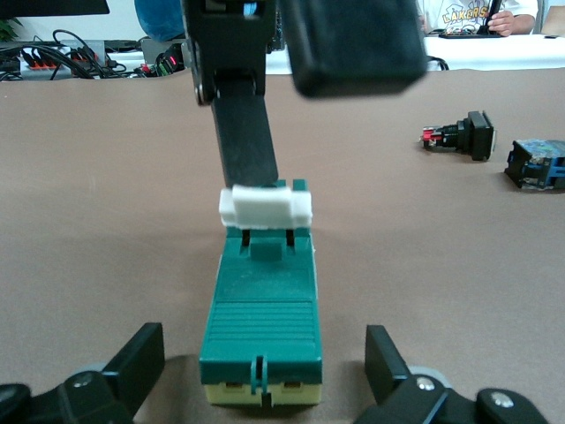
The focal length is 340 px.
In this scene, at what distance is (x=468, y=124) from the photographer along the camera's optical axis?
32.4 centimetres

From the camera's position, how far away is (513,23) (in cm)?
124.4

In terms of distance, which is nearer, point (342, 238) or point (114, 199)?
point (342, 238)

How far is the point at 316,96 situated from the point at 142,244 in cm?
16.9

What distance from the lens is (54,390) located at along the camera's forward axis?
10.8 cm

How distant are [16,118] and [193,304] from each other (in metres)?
0.448

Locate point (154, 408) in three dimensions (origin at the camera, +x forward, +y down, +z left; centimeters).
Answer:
(13.2, 7.5, 5.1)

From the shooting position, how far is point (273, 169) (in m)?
0.164

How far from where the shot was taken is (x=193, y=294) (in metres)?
0.183

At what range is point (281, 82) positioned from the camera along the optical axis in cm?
60.7

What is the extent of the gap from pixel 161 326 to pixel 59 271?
95mm

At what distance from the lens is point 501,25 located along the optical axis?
123.2 cm

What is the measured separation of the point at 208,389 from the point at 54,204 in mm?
217

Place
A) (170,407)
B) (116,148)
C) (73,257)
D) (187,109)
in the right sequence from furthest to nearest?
(187,109), (116,148), (73,257), (170,407)

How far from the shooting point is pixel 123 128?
1.348 ft

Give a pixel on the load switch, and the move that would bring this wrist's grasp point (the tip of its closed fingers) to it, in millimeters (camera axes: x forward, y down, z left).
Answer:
[260, 326], offset (-35, -20, -1)

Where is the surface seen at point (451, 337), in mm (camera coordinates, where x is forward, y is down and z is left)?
(158, 57, -77)

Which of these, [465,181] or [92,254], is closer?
[92,254]
